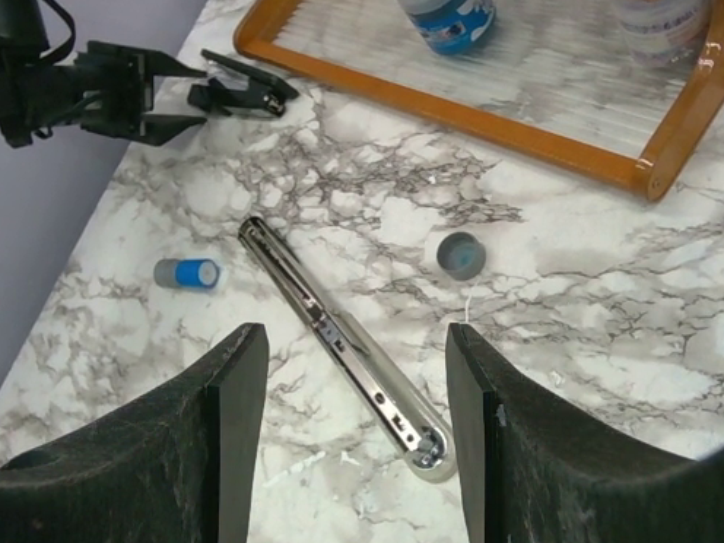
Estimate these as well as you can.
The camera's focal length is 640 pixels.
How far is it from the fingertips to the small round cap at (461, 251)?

Around 321 mm to the small round cap at (461, 251).

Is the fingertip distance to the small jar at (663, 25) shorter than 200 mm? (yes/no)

no

